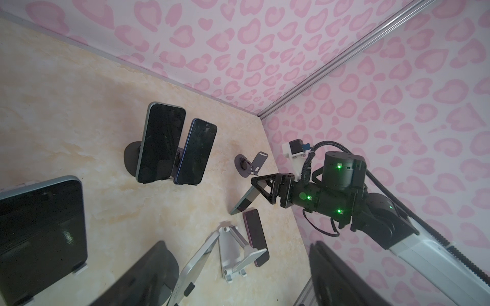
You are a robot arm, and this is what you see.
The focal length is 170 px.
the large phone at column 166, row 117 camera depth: 30.5 cm
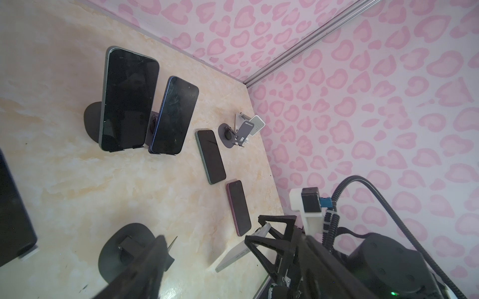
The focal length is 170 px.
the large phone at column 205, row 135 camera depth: 48.5 cm
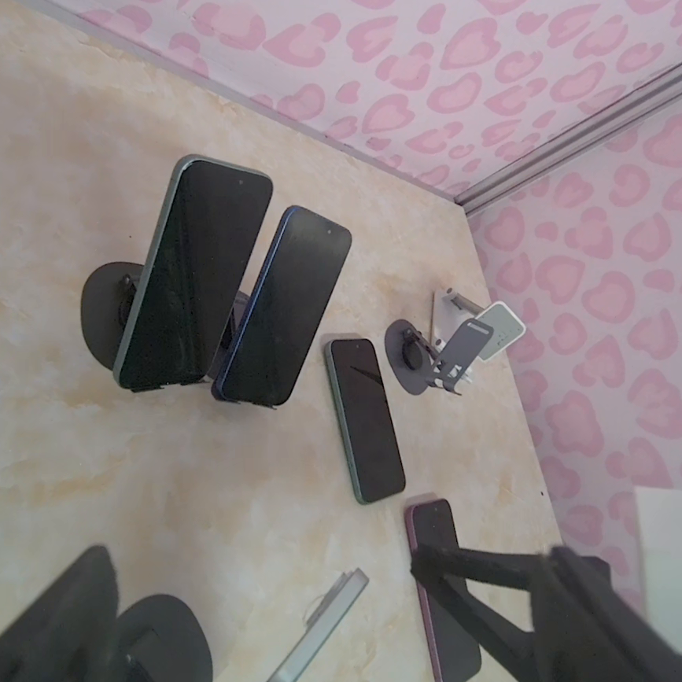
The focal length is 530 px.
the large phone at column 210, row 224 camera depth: 31.9 cm
